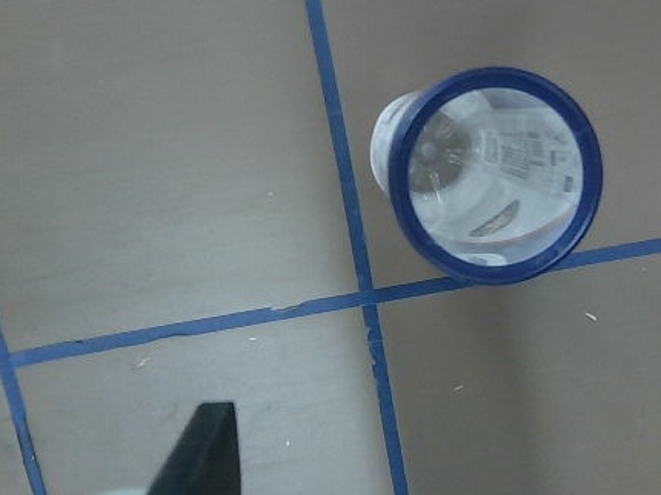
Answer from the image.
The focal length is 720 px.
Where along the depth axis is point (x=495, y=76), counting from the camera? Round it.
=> 24 cm
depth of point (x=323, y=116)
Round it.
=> 45 cm
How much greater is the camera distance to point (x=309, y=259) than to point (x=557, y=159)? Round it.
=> 20 cm
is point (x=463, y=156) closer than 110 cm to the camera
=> Yep
